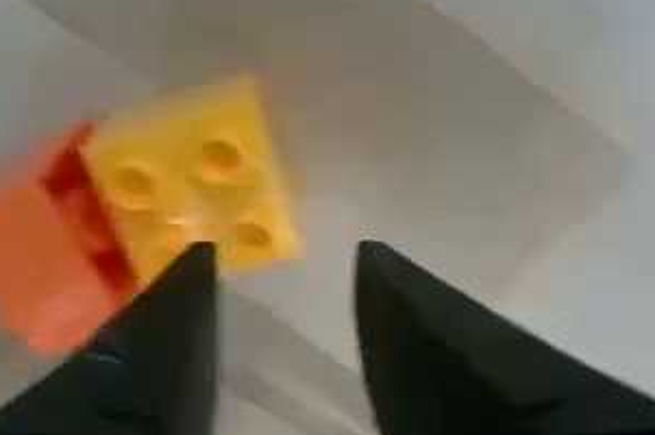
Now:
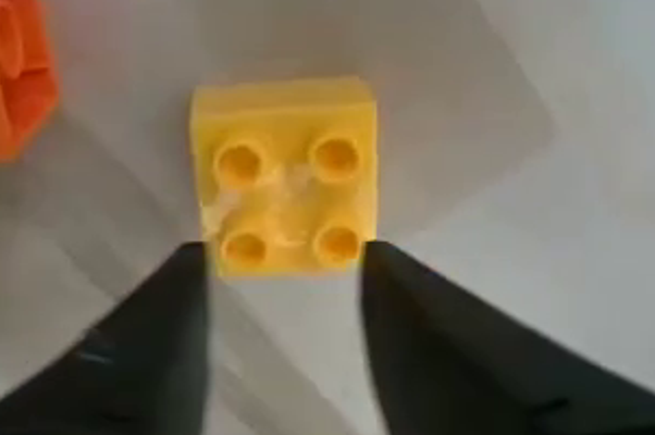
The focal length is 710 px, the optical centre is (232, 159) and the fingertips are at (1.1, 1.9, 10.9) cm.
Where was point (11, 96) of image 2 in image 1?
[105, 266]
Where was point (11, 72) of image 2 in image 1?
[99, 249]
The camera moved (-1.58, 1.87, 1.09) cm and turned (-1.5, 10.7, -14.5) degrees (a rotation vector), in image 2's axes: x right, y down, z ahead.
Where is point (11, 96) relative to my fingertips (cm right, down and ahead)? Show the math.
Same point in image 1: (105, 266)
Lens distortion: small
Without the rotation = (105, 266) rotated by (1.5, -10.7, 14.5) degrees = (-58, 198)
Parallax in y = 198 - 96 = 102 px
Pixels from centre = 198 - 159 = 39 px
Depth = (focal length * move down - pixels from centre * move ahead) / parallax = (710 * 1.87 - 39 * 1.09) / 102 = (1327.7 - 42.51) / 102 = 1285.19 / 102 = 12.6 cm
Right of the camera = (x - centre x) * depth / focal length = (11 - 232) * 12.6 / 710 = -3.9 cm
Down from the camera = (y - centre y) * depth / focal length = (96 - 159) * 12.6 / 710 = -1.1 cm
Offset = (right, down, depth) - fingertips = (-3.9, -1.1, 12.6) - (1.1, 1.9, 10.9) = (-5.0, -3.0, 1.7) cm
Would closing now pinch that exact spot? no
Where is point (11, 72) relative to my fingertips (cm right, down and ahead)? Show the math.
Same point in image 1: (99, 249)
Lens distortion: small
Without the rotation = (99, 249) rotated by (1.5, -10.7, 14.5) degrees = (-60, 179)
Parallax in y = 179 - 72 = 107 px
Pixels from centre = 179 - 159 = 20 px
Depth = (focal length * move down - pixels from centre * move ahead) / parallax = (710 * 1.87 - 20 * 1.09) / 107 = (1327.7 - 21.8) / 107 = 1305.9 / 107 = 12.2 cm
Right of the camera = (x - centre x) * depth / focal length = (11 - 232) * 12.2 / 710 = -3.8 cm
Down from the camera = (y - centre y) * depth / focal length = (72 - 159) * 12.2 / 710 = -1.5 cm
Offset = (right, down, depth) - fingertips = (-3.8, -1.5, 12.2) - (1.1, 1.9, 10.9) = (-4.9, -3.4, 1.3) cm
Would closing now pinch that exact spot? no
